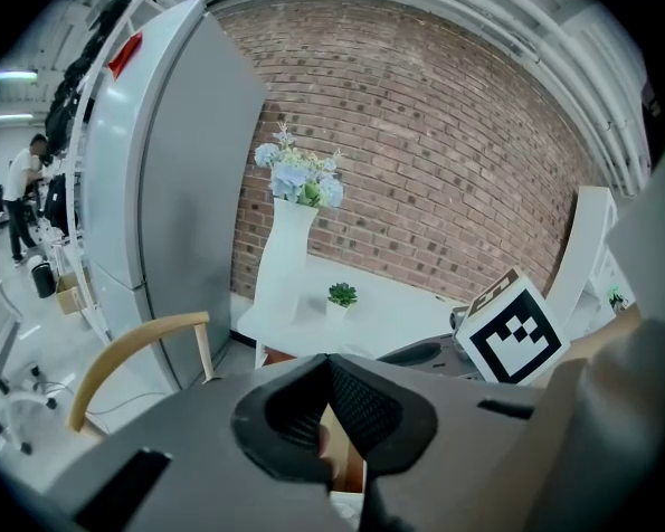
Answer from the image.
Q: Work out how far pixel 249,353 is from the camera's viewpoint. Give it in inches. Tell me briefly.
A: The z-distance from the camera to pixel 249,353 is 38.9in.
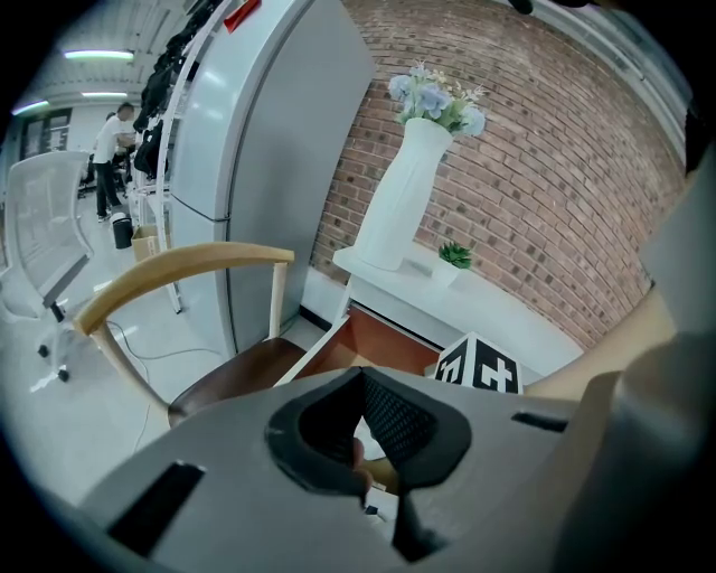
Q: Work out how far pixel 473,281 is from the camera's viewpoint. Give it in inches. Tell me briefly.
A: The z-distance from the camera to pixel 473,281 is 20.1in.
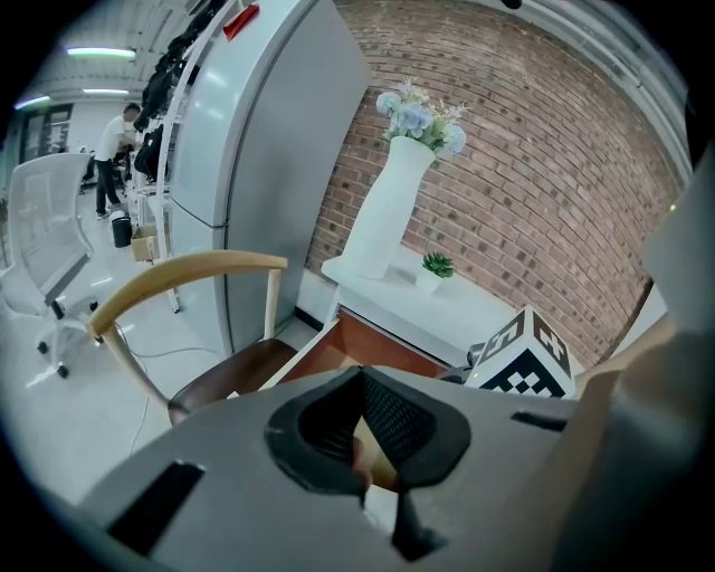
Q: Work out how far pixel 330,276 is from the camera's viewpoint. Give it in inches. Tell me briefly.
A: The z-distance from the camera to pixel 330,276 is 10.9in.
